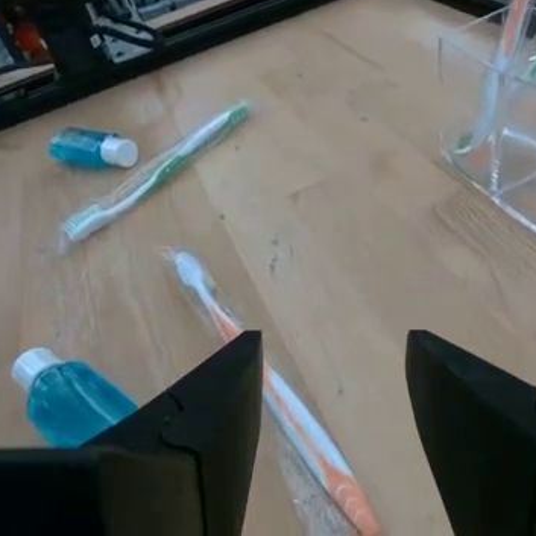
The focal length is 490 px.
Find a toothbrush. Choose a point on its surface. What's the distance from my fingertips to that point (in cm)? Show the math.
Where the fingertips would meet: at (334, 350), depth ~ 10.9 cm
Toothbrush: at (167, 164), depth ~ 38.0 cm
Ahead = object depth - fingertip depth = 38.0 - 10.9 = 27.1 cm
Right of the fingertips ~ -10.2 cm
Down from the fingertips ~ -9.7 cm
Straight-line distance = sqrt(ahead**2 + right**2 + down**2) = sqrt(27.1**2 + (-10.2)**2 + (-9.7)**2) = 30.5 cm
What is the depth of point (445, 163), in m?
0.320
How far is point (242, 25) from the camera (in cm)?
55.2
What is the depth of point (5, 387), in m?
0.269
